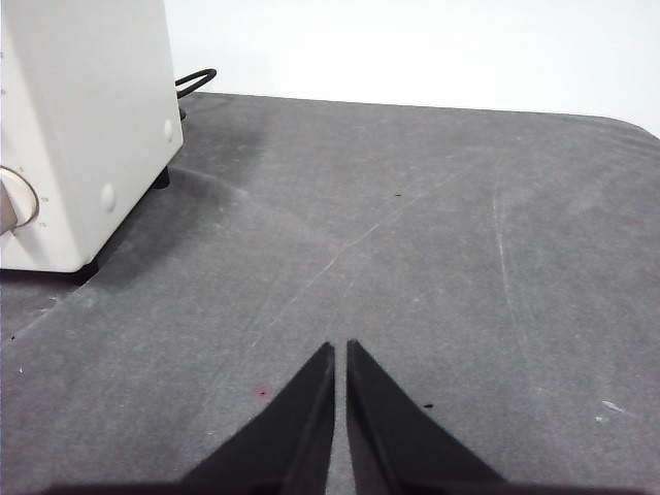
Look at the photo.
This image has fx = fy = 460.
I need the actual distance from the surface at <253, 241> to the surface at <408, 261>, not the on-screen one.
Approximately 0.124 metres
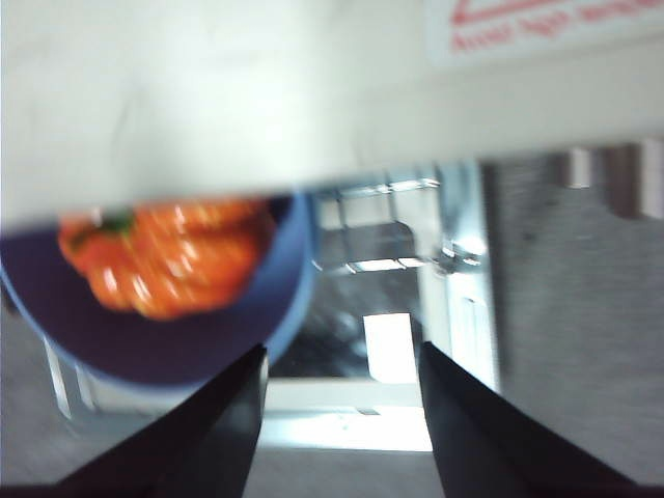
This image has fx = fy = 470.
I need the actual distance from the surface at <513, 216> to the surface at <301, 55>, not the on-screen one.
Approximately 0.215 metres
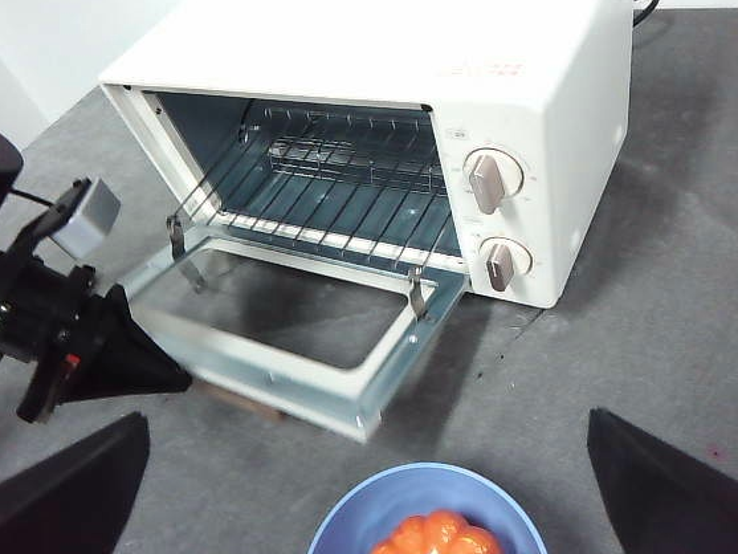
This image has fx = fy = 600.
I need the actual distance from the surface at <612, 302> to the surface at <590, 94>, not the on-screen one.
Approximately 0.160 metres
